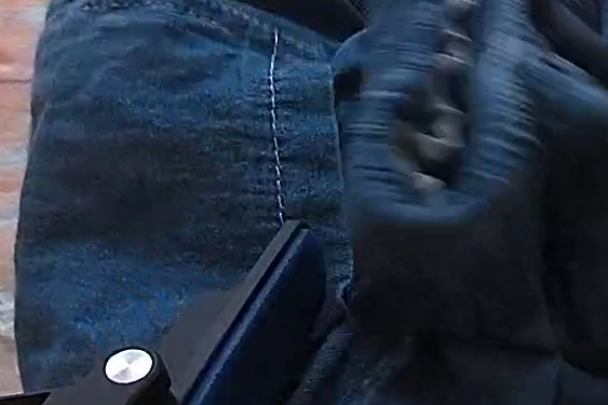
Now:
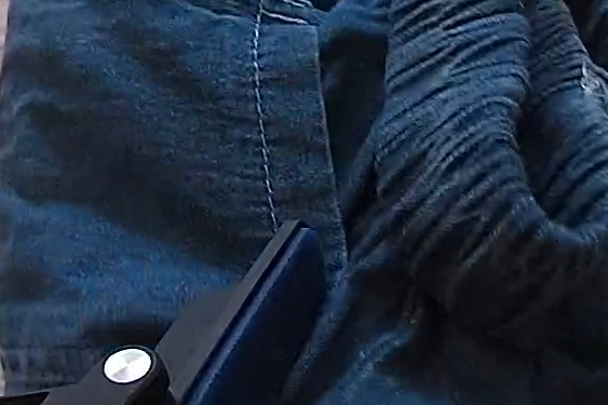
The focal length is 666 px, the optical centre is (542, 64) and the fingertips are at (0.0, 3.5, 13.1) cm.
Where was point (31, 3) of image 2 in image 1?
[48, 40]
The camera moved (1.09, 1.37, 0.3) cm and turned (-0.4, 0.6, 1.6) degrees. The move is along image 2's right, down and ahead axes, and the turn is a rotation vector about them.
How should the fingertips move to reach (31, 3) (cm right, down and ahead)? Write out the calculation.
In image 1: (48, 40)
Lens distortion: too large to triangulate
Depth ≈ 12.1 cm
Right of the camera ≈ -11.9 cm
Down from the camera ≈ -1.4 cm
From the fingertips = (right, down, depth) − fingertips = (-11.9, -1.4, 12.1) − (0.0, 3.5, 13.1) = (-11.9, -4.9, -1.0) cm
If I closed now, would that point be between the fingertips? no
